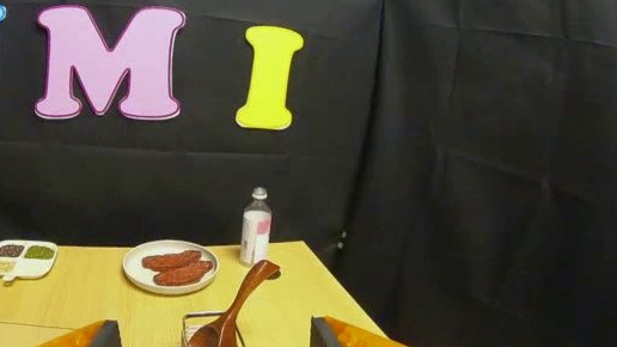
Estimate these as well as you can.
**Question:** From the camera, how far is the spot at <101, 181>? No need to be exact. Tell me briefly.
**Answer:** Approximately 83 centimetres.

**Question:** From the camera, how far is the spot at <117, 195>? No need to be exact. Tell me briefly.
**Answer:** Approximately 86 centimetres.

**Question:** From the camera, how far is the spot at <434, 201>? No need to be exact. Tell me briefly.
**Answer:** Approximately 98 centimetres.

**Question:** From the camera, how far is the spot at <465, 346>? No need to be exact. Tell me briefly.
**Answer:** Approximately 87 centimetres.

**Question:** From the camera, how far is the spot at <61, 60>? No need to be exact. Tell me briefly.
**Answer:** Approximately 70 centimetres.

